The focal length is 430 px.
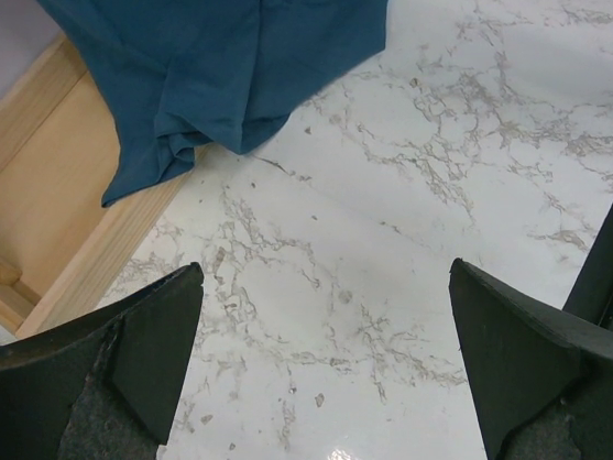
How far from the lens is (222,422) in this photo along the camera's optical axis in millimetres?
393

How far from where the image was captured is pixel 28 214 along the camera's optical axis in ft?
1.669

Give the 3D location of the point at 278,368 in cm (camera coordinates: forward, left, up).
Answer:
(39.8, 2.5, -12.6)

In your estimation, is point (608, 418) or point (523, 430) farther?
point (523, 430)

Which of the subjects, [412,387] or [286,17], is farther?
[286,17]

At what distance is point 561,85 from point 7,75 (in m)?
0.687

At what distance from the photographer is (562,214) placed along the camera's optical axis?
1.277 feet

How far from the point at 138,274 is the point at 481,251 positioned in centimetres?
34.6

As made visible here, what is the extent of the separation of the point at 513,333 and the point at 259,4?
1.536ft

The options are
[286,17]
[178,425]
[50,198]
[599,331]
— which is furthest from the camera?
[50,198]

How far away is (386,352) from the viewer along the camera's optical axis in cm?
38.2

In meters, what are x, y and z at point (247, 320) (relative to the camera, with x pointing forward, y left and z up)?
(0.419, 0.056, -0.087)

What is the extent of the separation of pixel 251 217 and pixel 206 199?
5.8 centimetres

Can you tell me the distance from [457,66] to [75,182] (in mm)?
455

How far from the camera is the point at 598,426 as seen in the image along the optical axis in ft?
0.214

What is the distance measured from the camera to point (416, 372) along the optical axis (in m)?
0.372

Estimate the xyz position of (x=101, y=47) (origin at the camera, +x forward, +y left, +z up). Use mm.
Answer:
(490, 230, 205)

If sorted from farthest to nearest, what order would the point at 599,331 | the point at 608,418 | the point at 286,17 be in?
1. the point at 286,17
2. the point at 599,331
3. the point at 608,418

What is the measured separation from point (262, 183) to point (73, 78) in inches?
11.91

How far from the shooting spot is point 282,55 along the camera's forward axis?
47.3 cm

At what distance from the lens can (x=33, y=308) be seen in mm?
454

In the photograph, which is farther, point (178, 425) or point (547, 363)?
point (178, 425)

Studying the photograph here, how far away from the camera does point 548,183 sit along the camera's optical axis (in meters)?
0.401
